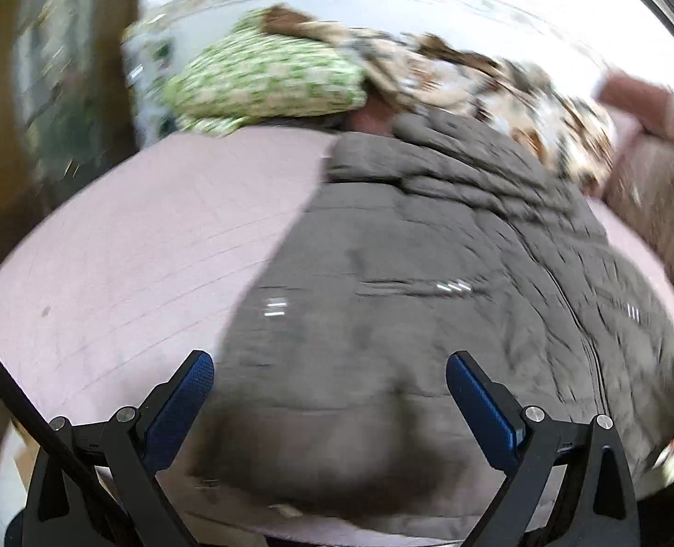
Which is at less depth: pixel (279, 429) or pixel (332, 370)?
pixel (279, 429)
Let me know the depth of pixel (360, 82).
about 21.8in
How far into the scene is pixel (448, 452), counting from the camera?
about 4.5in
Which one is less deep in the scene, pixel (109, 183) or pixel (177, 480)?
pixel (177, 480)
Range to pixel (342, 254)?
about 8.8in
